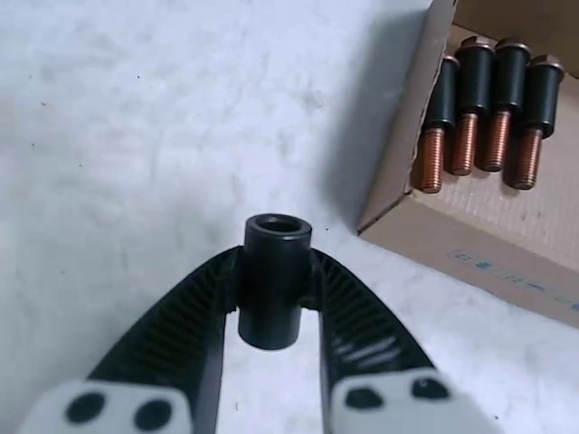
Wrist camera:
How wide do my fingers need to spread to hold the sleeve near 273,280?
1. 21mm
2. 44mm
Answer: 1. 21mm
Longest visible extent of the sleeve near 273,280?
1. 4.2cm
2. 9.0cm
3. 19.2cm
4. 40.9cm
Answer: 1. 4.2cm
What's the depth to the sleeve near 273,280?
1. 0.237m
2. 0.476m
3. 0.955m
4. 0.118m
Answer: 4. 0.118m
